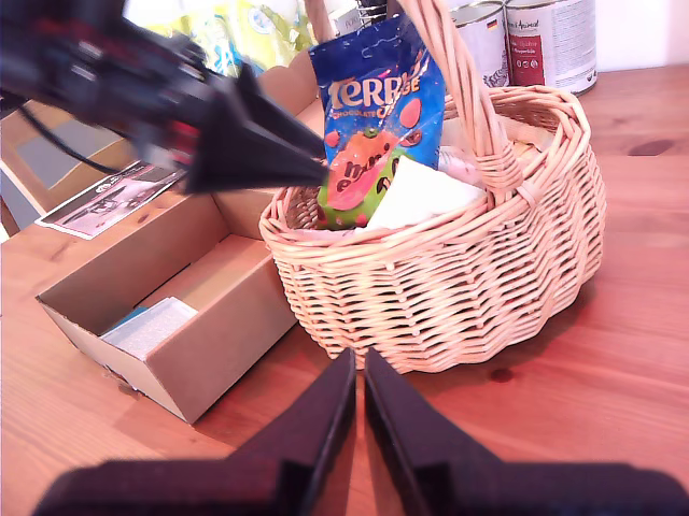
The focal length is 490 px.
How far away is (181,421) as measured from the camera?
0.35 meters

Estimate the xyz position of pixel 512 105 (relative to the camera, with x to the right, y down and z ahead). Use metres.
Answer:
(0.115, -0.110, 0.348)

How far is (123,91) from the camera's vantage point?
0.25 m

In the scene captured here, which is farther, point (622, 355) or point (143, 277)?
point (143, 277)

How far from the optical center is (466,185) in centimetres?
26.3

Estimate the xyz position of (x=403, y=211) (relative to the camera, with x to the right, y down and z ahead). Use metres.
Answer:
(0.027, -0.026, 0.259)

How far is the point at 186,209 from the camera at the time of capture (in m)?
0.52

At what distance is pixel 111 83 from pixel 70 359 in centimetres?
31.2

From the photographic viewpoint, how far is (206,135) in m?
0.24

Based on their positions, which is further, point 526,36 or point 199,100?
point 526,36

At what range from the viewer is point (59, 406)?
0.41 m

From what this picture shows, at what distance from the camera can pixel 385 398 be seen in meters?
0.10

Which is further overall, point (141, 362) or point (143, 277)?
point (143, 277)

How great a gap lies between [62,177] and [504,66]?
908 millimetres

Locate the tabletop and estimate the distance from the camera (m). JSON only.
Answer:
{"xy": [603, 367], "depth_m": 0.288}

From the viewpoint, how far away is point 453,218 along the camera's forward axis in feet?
0.81

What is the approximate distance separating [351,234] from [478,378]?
4.94 inches

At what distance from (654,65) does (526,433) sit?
558mm
